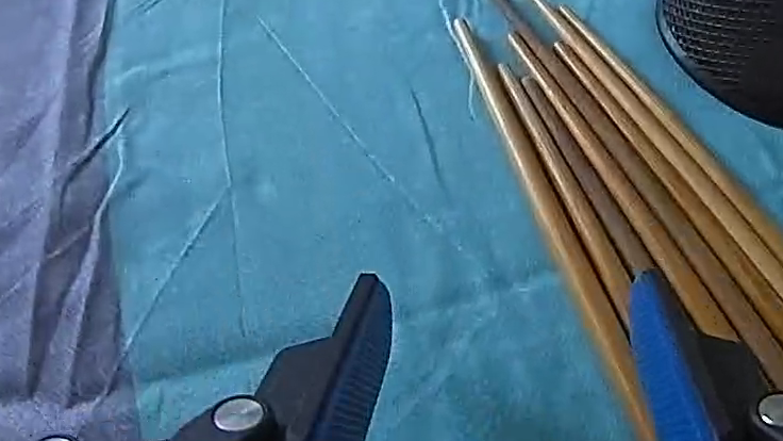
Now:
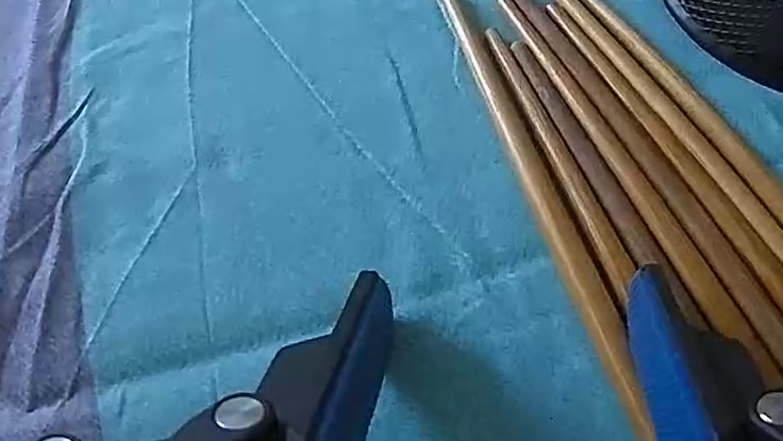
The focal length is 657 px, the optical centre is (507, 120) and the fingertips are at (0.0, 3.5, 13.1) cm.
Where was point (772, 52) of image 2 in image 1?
[764, 89]
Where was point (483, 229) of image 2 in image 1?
[498, 248]
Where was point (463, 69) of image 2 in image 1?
[478, 102]
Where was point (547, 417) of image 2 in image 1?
[555, 420]
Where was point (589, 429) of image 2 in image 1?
[594, 433]
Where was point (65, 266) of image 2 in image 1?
[104, 274]
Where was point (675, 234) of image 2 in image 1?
[672, 256]
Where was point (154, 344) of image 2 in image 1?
[193, 347]
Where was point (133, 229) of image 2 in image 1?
[171, 241]
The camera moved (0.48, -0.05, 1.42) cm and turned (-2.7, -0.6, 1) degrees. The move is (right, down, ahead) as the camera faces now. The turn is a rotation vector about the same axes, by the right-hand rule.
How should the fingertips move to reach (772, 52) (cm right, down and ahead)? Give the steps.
Same point in image 1: (764, 89)
Lens distortion: too large to triangulate
Depth by eye ~ 16.9 cm
Right of the camera ~ 7.3 cm
Down from the camera ~ -1.9 cm
From the fingertips = (right, down, depth) - fingertips = (7.3, -1.9, 16.9) - (0.0, 3.5, 13.1) = (7.3, -5.4, 3.8) cm
Between the fingers? no
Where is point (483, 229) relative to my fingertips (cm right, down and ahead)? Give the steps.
Same point in image 1: (498, 248)
Lens distortion: small
Corrected for the turn = (498, 248) rotated by (2.7, 0.6, -1) degrees = (507, 216)
Disparity in x = 507 - 483 = 24 px
Pixels from centre = 507 - 507 = 0 px
Depth = (focal length * move right - pixels from centre * move ahead) / disparity = (657 * 0.48 - 0 * 1.42) / 24 = (315.36 - 0) / 24 = 315.36 / 24 = 13.1 cm
Right of the camera = (x - centre x) * depth / focal length = (483 - 507) * 13.1 / 657 = -0.5 cm
Down from the camera = (y - centre y) * depth / focal length = (229 - 120) * 13.1 / 657 = 2.2 cm
From the fingertips = (right, down, depth) - fingertips = (-0.5, 2.2, 13.1) - (0.0, 3.5, 13.1) = (-0.5, -1.3, 0.0) cm
Between the fingers? maybe
